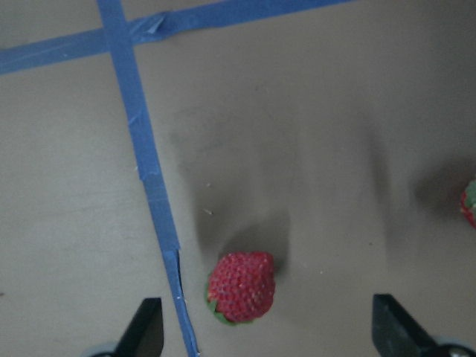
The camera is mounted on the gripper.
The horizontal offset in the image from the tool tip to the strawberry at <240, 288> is 1 cm left.
